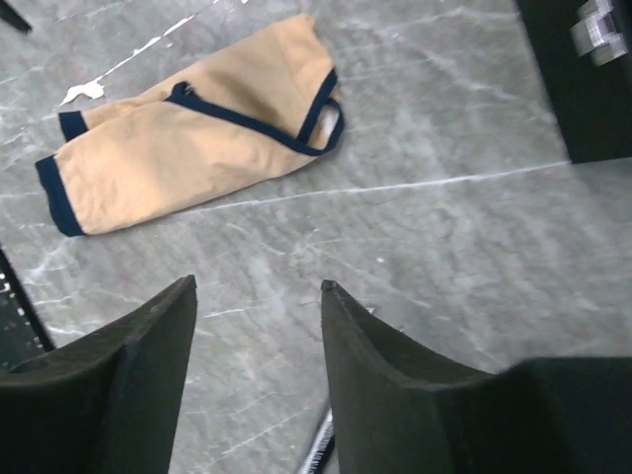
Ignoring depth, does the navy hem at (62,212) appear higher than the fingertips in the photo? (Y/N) Y
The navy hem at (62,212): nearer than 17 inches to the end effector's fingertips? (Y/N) Y
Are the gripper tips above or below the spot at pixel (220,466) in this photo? above
